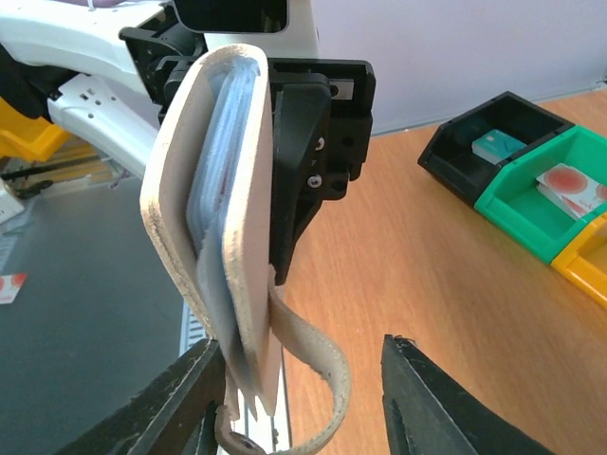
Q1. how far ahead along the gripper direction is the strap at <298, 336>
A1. 1.5 centimeters

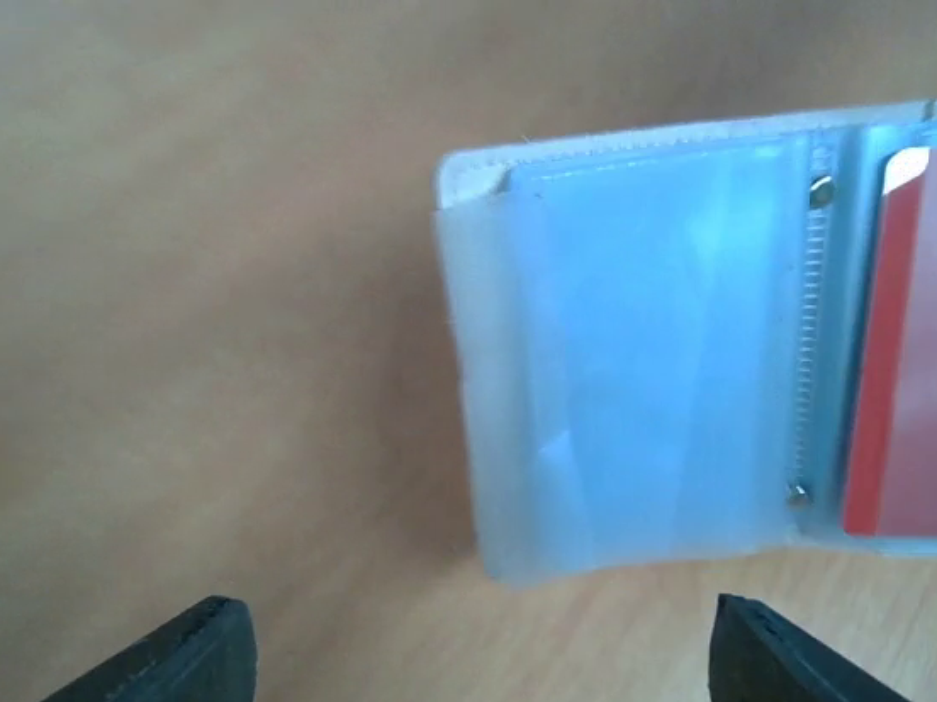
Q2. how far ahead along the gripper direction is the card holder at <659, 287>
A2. 6.5 centimeters

